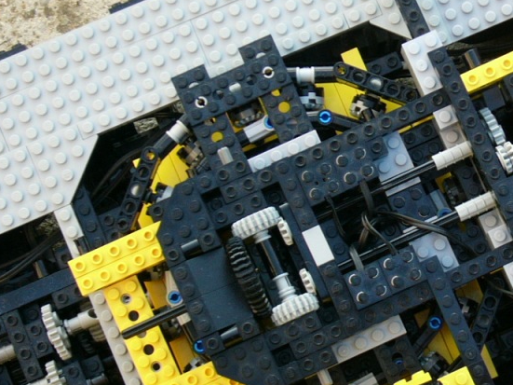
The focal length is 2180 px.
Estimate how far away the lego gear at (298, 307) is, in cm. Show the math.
Opposite edges: (271, 317), (317, 297)
Physical size ~ 2.1 cm
Size in the image = sqrt((317 - 271)**2 + (317 - 297)**2) = 50 px
Depth = focal length * physical size / size in the image = 2180 * 2.1 / 50 = 91.6 cm
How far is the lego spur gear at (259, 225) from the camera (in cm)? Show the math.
Opposite edges: (233, 236), (279, 213)
Physical size ~ 2.2 cm
Size in the image = sqrt((279 - 233)**2 + (236 - 213)**2) = 51 px
Depth = focal length * physical size / size in the image = 2180 * 2.2 / 51 = 94.0 cm
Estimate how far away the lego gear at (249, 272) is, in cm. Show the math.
Opposite edges: (230, 237), (267, 317)
Physical size ~ 3.7 cm
Size in the image = sqrt((267 - 230)**2 + (317 - 237)**2) = 88 px
Depth = focal length * physical size / size in the image = 2180 * 3.7 / 88 = 91.7 cm
